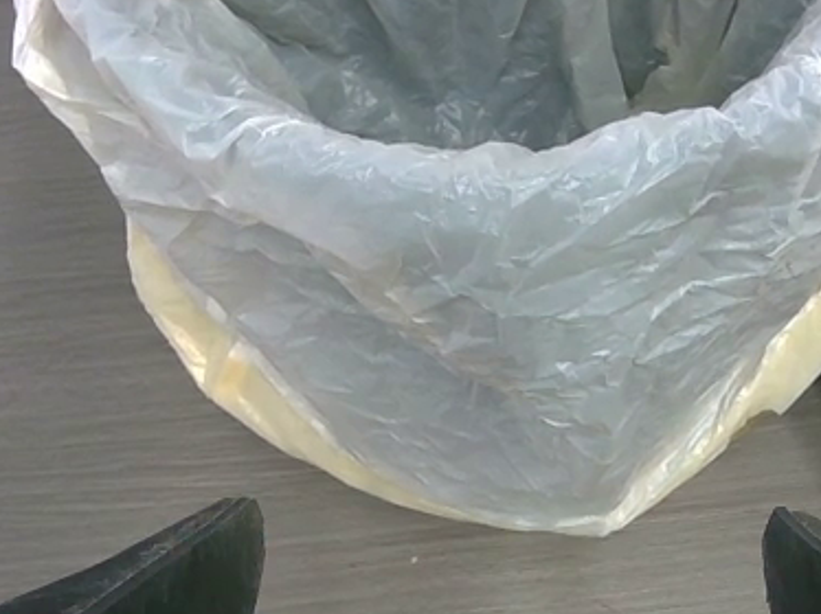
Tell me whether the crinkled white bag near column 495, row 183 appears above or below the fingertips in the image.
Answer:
The crinkled white bag near column 495, row 183 appears above the fingertips in the image.
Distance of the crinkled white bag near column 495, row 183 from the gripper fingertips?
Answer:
I estimate 65 mm.
